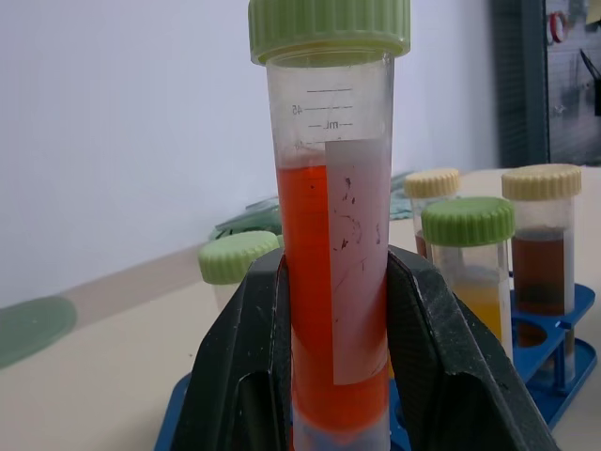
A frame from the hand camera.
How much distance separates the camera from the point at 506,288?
14.9 centimeters
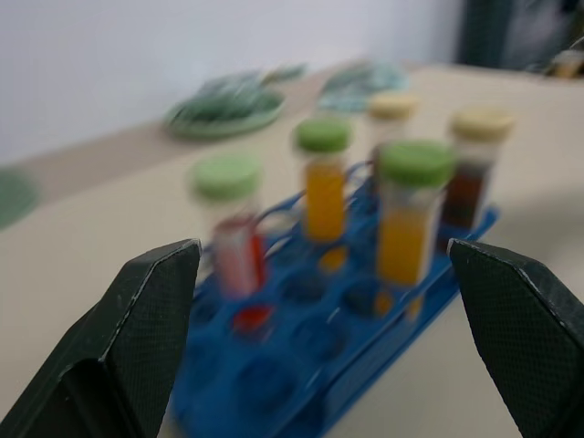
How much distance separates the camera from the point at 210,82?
66.4 centimeters
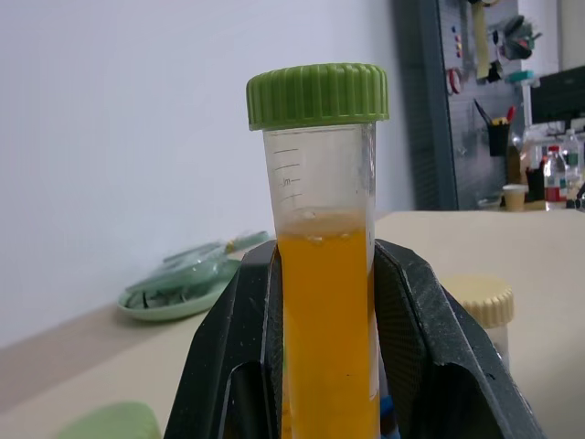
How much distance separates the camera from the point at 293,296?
9.0 centimeters
